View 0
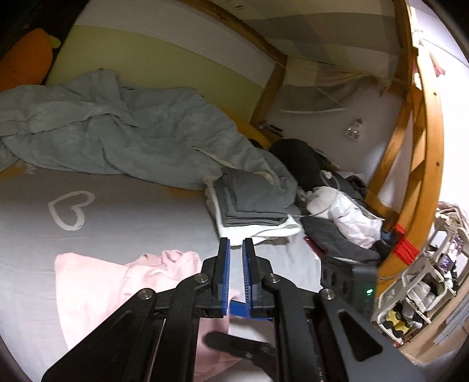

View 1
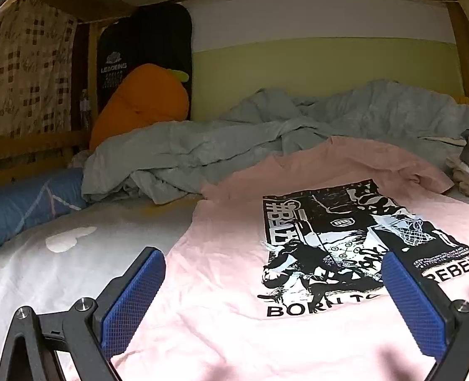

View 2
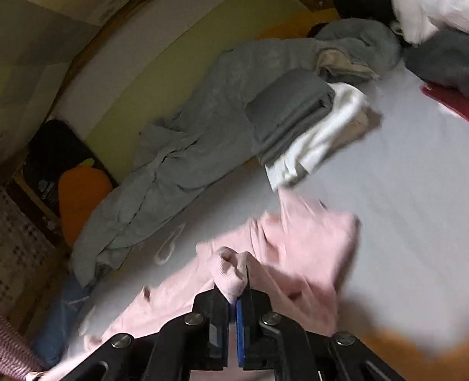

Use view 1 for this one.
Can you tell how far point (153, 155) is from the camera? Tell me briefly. Point (153, 155) sits about 69.8 centimeters away.
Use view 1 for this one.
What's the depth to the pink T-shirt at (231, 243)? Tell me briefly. Close to 35.1 centimeters.
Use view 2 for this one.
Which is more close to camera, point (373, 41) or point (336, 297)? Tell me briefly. Point (336, 297), it seems.
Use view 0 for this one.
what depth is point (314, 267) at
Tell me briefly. Depth: 42.4 centimeters.
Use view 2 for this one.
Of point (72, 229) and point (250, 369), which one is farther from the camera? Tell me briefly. Point (72, 229), it's more distant.
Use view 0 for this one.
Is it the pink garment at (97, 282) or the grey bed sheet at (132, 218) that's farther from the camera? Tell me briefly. That's the grey bed sheet.
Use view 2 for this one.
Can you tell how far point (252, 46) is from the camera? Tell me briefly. Around 78.9 centimeters.
